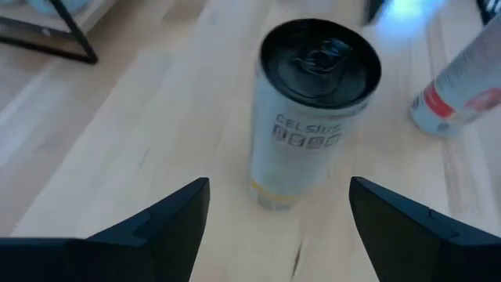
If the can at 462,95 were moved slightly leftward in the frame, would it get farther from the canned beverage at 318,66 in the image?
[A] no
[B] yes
A
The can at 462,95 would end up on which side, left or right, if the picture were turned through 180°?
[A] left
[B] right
A
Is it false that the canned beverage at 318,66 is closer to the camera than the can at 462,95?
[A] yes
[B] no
B
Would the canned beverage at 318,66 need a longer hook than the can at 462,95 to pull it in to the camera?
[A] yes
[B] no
B
